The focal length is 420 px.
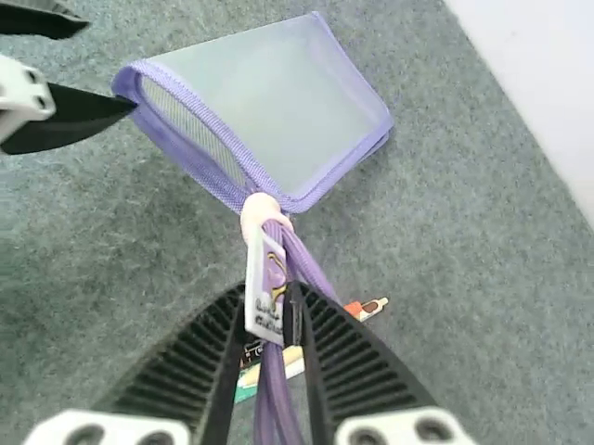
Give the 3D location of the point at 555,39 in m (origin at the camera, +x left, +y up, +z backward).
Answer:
(-0.224, 0.166, -0.377)

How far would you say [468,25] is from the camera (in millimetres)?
444

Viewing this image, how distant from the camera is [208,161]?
0.743ft

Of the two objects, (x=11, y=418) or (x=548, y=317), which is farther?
(x=548, y=317)

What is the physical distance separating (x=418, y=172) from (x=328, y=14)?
17.5 cm

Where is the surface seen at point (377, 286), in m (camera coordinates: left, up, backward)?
(-0.062, -0.055, -0.364)

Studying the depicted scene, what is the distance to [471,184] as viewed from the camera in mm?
417

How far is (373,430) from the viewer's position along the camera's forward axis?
0.074m

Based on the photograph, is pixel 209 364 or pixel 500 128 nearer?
pixel 209 364

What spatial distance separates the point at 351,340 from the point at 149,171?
26.5 cm

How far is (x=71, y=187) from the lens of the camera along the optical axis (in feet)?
0.998

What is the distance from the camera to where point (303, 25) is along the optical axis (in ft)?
1.174

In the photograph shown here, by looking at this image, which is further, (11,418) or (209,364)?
(11,418)

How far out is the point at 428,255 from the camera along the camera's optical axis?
386 millimetres

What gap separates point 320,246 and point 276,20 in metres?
0.210

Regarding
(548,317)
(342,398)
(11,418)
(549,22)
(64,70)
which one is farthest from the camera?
(548,317)

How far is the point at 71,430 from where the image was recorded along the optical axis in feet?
0.227

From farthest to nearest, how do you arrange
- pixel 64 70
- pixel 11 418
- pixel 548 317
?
pixel 548 317 > pixel 64 70 > pixel 11 418

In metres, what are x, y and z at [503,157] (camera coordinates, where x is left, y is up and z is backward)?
(-0.205, 0.068, -0.436)

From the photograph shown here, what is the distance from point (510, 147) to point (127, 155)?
372mm

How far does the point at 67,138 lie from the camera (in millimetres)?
182

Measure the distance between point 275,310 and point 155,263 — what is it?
214 mm

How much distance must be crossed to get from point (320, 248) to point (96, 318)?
175mm
